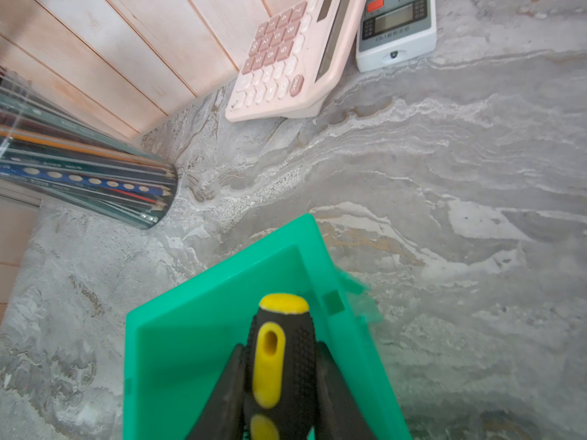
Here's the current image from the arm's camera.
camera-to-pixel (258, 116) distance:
8.9 inches
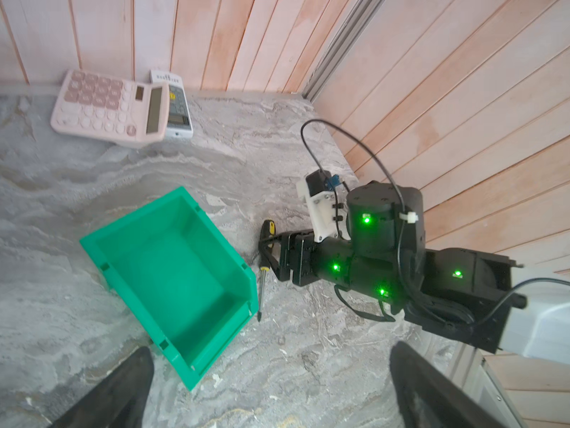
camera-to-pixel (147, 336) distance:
10.6 inches
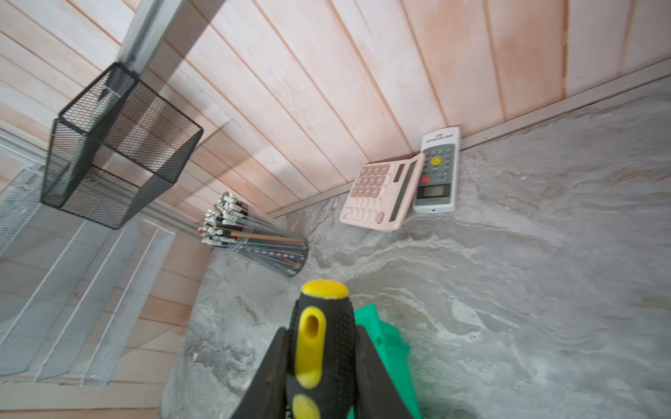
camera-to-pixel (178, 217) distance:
29.1 inches
